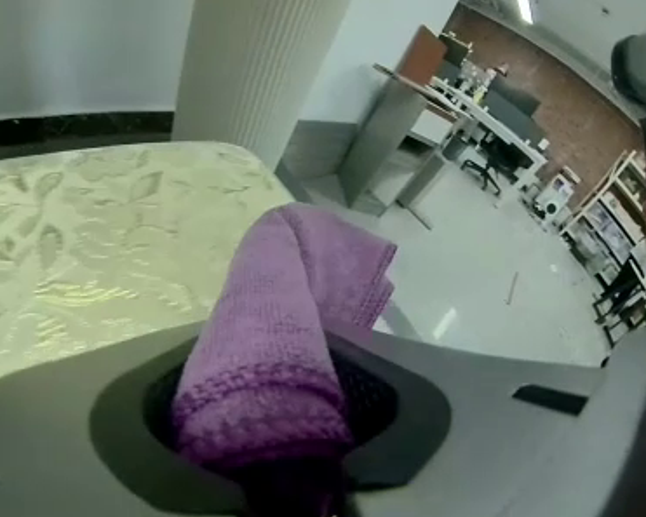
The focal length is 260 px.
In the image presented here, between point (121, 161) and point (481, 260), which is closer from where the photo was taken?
point (121, 161)

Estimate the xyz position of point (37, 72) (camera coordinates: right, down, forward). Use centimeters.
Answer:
(-70.4, -42.3, 30.1)

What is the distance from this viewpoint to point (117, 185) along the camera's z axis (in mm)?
119

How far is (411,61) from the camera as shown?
1179 millimetres

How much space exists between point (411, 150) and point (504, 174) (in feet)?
9.78

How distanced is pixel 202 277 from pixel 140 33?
76.1 cm

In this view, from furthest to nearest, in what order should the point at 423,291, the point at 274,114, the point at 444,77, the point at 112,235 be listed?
the point at 444,77 > the point at 423,291 > the point at 274,114 > the point at 112,235

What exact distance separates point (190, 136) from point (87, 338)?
489 mm

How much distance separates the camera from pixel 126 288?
3.89 inches

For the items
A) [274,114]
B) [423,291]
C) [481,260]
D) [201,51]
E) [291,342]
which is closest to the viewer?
[291,342]

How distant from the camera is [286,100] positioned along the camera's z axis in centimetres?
42.1

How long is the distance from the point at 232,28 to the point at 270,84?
0.374ft

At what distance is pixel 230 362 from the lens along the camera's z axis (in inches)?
2.78

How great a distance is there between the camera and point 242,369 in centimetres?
6.9

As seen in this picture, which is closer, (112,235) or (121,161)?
(112,235)

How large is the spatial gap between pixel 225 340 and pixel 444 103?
54.30 inches

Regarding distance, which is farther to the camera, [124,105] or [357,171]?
[357,171]

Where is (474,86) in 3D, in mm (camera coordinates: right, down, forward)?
(1968, -1956, 2642)

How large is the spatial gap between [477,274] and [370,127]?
4.076 ft

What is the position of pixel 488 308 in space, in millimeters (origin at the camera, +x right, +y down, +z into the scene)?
(1035, 351, 1621)

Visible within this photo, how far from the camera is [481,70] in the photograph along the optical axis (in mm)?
2526

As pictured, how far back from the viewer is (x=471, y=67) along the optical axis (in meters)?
2.56

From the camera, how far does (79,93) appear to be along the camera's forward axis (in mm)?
426
